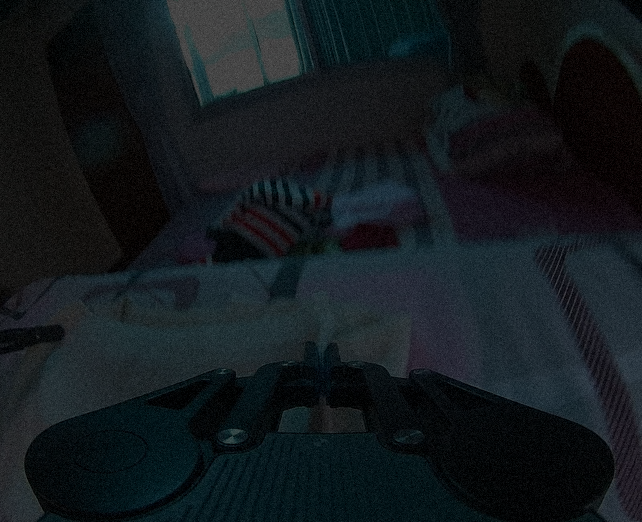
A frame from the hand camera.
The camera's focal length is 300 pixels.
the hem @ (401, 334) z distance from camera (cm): 16
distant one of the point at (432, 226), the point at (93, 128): point at (93, 128)
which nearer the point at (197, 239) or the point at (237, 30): point at (197, 239)
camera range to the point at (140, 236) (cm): 202
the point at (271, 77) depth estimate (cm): 147
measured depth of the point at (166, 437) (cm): 5
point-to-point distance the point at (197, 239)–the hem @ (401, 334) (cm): 89
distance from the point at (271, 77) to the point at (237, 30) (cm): 40
